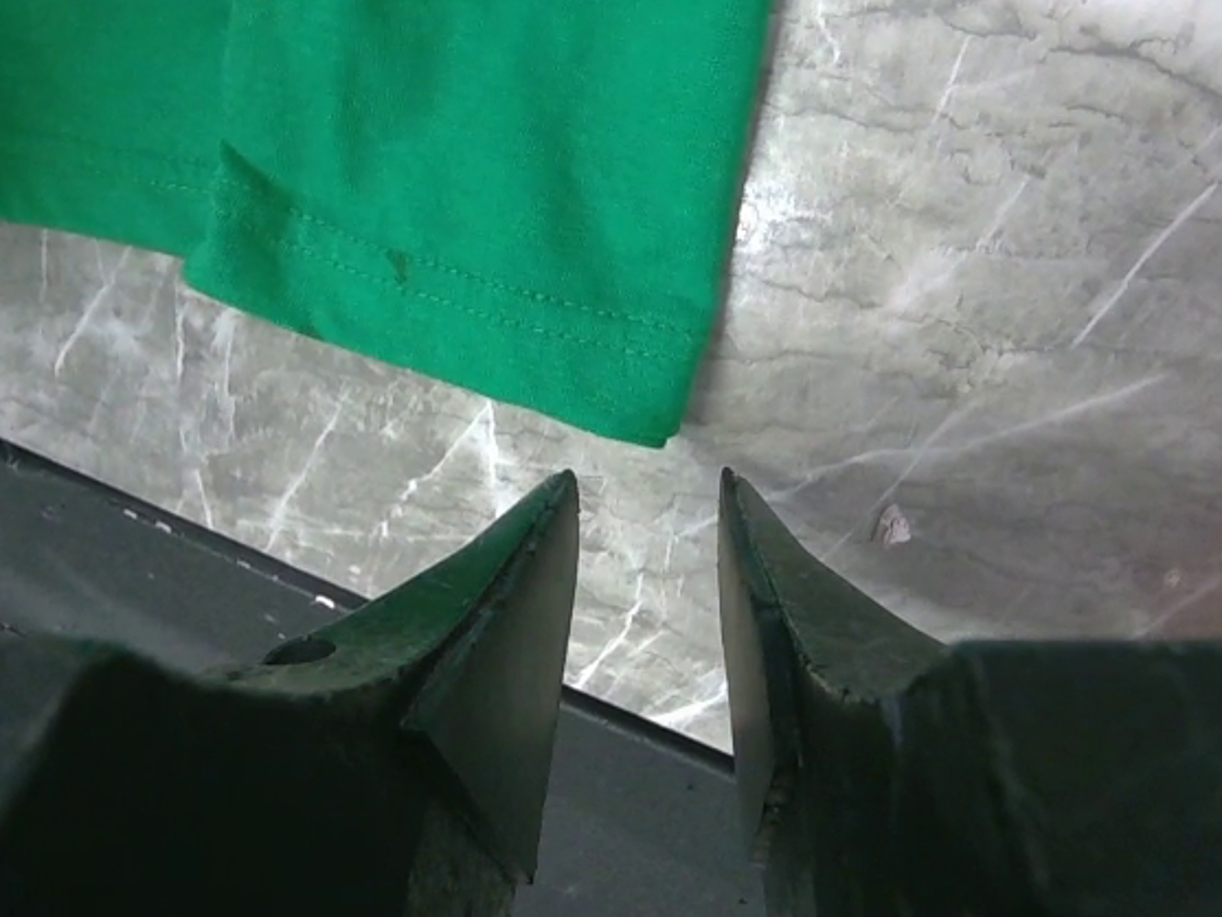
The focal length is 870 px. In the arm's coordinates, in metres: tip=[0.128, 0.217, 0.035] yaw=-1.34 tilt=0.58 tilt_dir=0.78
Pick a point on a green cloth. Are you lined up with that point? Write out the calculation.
Green cloth: at (426, 115)
Where the gripper would land: (695, 433)
Error right in the image: about -0.049 m
Error up in the image: about 0.061 m
Image right, in the arm's axes = (cos(yaw), sin(yaw)) = (cos(-1.34), sin(-1.34)) = (0.229, -0.973)
Image up, in the arm's axes = (-sin(yaw), cos(yaw)) = (0.973, 0.229)
Move = error right * image right + error up * image up = -0.049 * (0.229, -0.973) + 0.061 * (0.973, 0.229) = (0.048, 0.062) m
New position = tip + move = (0.128, 0.217) + (0.048, 0.062) = (0.176, 0.279) m
Distance to move = sqrt(0.048^2 + 0.062^2) = 0.078 m
Lined up (within 0.02 m)? 0.078 >= 0.02, so no
